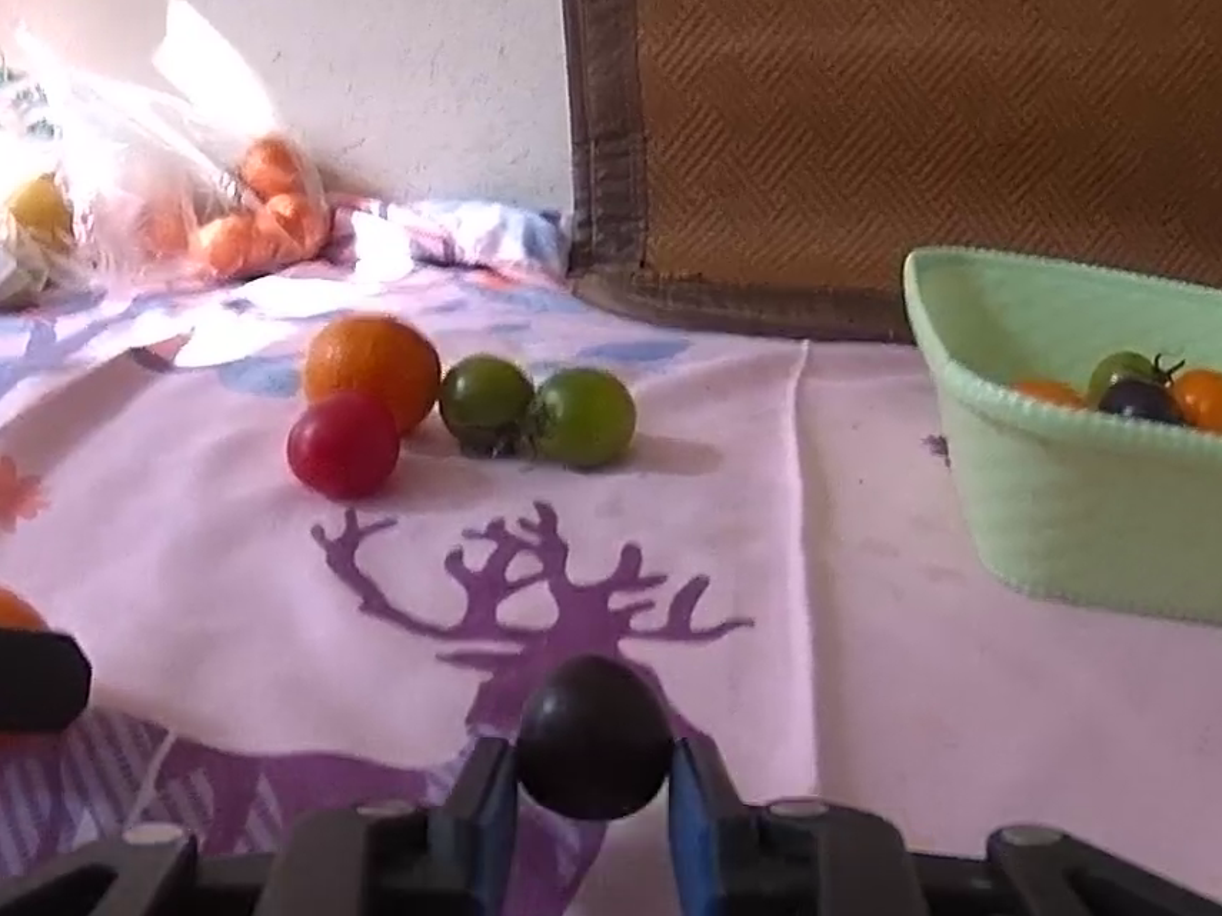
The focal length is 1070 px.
[request] Seen from the camera, is the motion right or left when the hand shifts sideways from where the red tomato located at column 340, row 443 is to where the dark purple tomato located at column 595, row 736 is?
[reply] right
[request] After rotating the image 180 degrees, does the dark purple tomato located at column 595, row 736 appear to the left of the red tomato located at column 340, row 443?
[reply] yes
[request] If someone said the dark purple tomato located at column 595, row 736 is nearer the camera than the red tomato located at column 340, row 443, would they be wrong or right?
[reply] right
